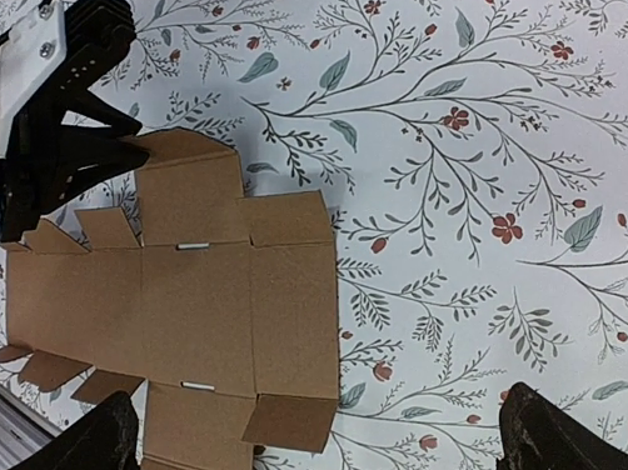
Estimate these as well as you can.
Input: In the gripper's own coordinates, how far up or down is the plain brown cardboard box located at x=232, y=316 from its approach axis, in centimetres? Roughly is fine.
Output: down 11 cm
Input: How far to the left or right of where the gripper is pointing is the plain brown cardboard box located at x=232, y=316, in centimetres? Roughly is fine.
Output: left 6 cm
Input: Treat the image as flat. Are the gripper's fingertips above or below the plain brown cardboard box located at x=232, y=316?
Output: below
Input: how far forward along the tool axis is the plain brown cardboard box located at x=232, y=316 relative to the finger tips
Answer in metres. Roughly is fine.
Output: 0.16 m
